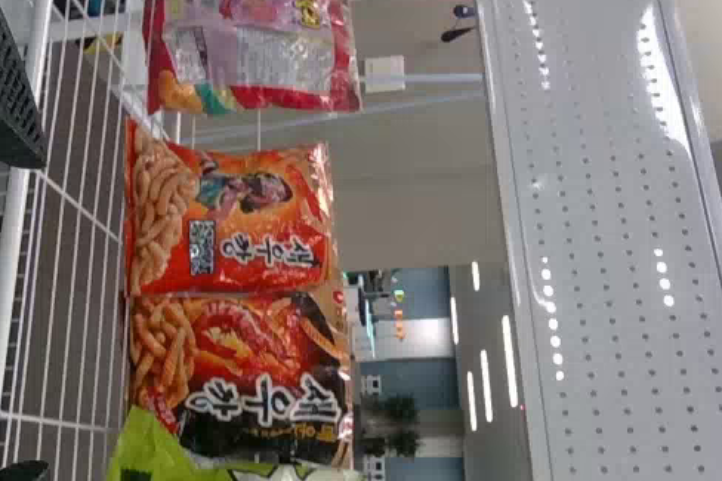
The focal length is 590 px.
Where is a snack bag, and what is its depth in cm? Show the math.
Position in the image: (234, 48)
Opposite edges: (148, 49), (354, 48)
Apparent size = sqrt((354 - 148)**2 + (49 - 48)**2) = 206 px
Actual size ~ 21.3 cm
Distance from the camera = focal length * actual size / apparent size = 590 * 21.3 / 206 = 61.0 cm
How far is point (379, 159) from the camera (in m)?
1.708
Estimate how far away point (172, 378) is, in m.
0.499
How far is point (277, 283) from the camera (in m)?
0.556
